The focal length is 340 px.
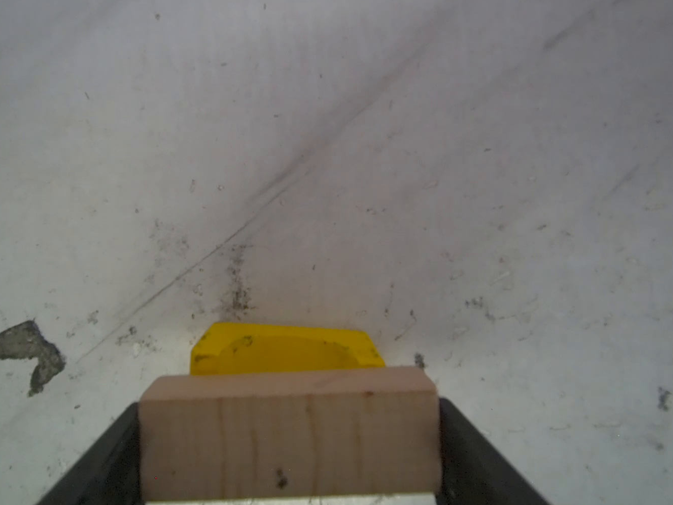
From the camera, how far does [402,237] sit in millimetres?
132

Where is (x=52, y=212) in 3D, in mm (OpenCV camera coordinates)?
(-114, -15, 120)

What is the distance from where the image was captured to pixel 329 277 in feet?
0.43

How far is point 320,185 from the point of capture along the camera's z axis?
12.8 cm

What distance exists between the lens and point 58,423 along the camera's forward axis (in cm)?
12.7

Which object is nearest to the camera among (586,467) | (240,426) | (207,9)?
(240,426)

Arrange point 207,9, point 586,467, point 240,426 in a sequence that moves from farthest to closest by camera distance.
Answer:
point 586,467 → point 207,9 → point 240,426

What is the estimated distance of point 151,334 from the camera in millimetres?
127

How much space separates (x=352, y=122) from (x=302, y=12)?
0.144 feet

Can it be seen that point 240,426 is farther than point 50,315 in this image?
No

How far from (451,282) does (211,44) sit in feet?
0.41

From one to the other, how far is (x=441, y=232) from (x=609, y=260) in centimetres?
5.9

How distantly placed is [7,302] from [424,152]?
17.4cm

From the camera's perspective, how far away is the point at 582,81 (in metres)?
0.13

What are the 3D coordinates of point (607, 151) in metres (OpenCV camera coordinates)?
(0.095, -0.035, 0.135)

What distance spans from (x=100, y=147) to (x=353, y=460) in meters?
0.13

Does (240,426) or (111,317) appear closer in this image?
(240,426)

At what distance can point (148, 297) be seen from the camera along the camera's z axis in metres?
0.13

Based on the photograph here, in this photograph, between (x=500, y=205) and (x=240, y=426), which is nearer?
(x=240, y=426)

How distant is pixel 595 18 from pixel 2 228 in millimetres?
238

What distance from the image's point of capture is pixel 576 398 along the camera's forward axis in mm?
141

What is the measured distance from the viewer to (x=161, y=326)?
0.13m

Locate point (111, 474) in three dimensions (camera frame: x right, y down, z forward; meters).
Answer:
(-0.047, 0.043, 0.068)
